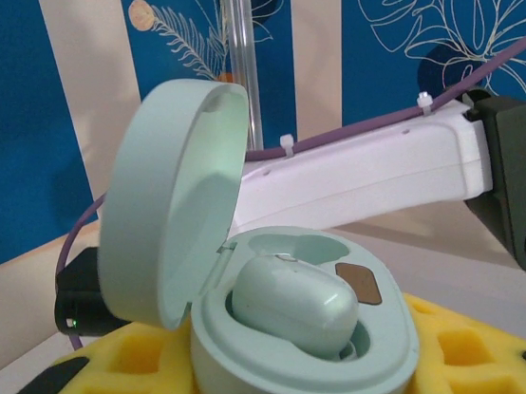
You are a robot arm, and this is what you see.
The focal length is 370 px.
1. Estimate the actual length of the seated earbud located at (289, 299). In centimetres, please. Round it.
approx. 2 centimeters
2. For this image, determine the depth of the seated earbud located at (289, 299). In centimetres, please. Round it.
approx. 6 centimeters
